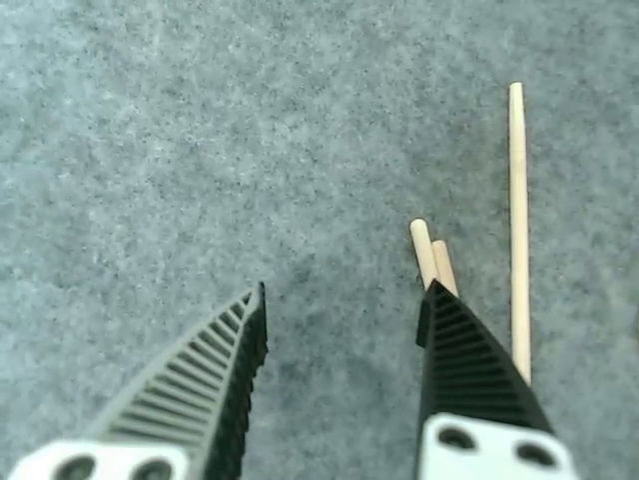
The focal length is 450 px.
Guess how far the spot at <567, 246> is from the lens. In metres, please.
approximately 0.174 metres

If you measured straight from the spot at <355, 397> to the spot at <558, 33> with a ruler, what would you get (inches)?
approximately 6.6 inches

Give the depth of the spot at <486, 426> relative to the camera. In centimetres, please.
approximately 7.8 centimetres

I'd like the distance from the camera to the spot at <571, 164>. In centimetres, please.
approximately 17.9 centimetres

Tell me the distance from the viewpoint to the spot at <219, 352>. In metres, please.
approximately 0.100 metres

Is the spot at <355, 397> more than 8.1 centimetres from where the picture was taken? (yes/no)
yes

